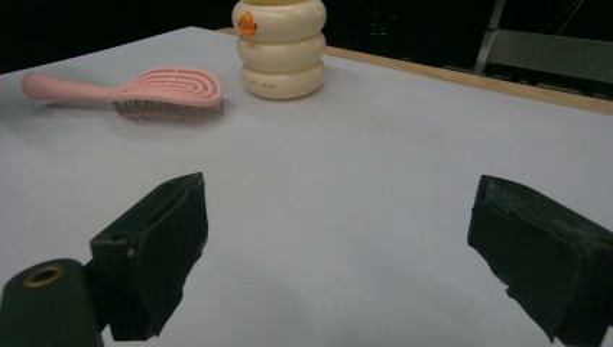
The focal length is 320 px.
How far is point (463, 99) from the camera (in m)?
0.357
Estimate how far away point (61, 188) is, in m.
0.249
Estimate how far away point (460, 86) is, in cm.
38.6
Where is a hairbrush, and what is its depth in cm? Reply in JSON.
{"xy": [136, 90], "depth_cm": 32.5}
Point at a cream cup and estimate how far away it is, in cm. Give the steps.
Position in the image: (281, 48)
Edges: (237, 49), (324, 49)
Apparent size = 324 - 237 = 87 px
True size ≈ 9.6 cm
Depth = focal length * true size / apparent size = 320 * 9.6 / 87 = 35.3 cm
